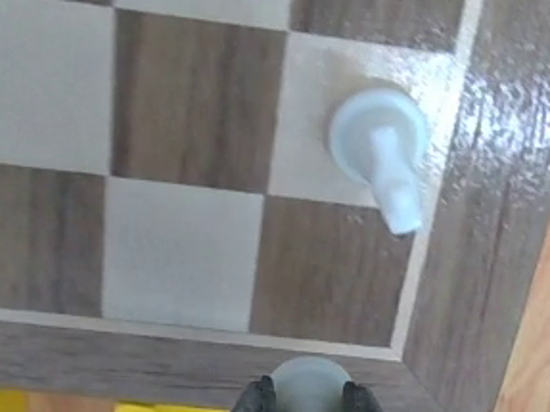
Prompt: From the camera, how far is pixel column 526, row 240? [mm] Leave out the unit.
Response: 164

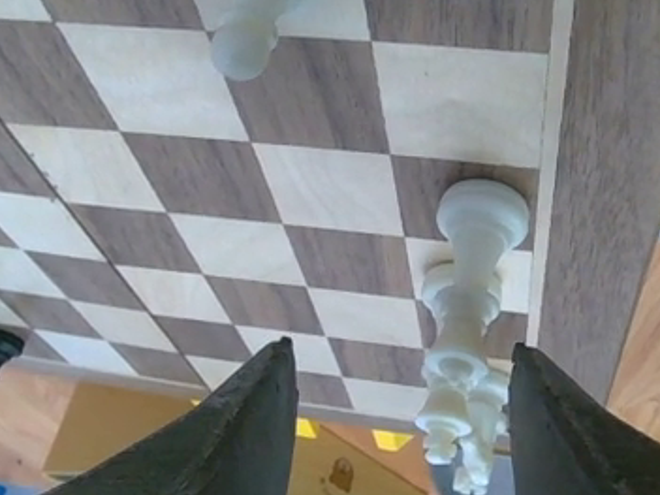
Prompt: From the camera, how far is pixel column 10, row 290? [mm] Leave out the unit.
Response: 277

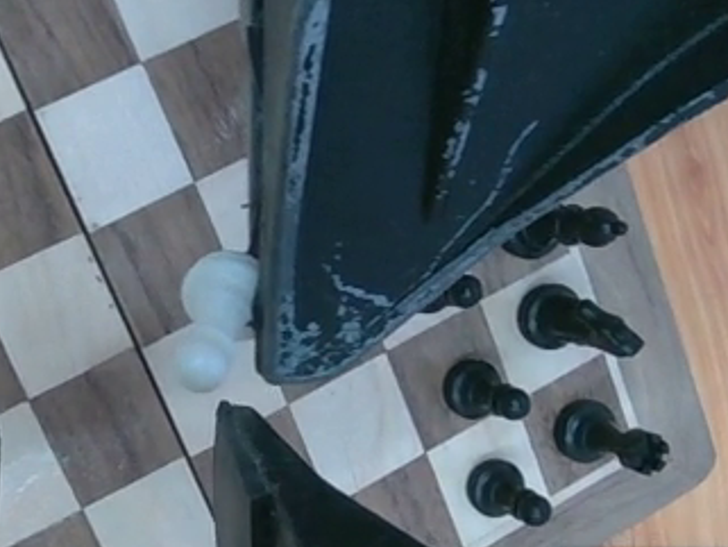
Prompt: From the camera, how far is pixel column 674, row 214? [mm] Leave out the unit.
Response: 329

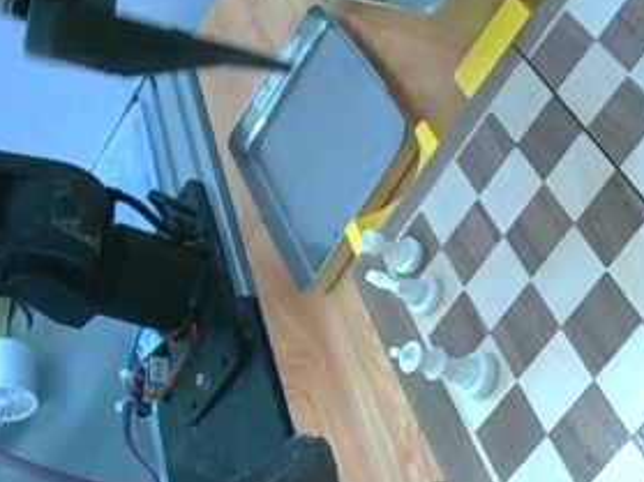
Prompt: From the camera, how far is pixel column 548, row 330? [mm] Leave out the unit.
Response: 385

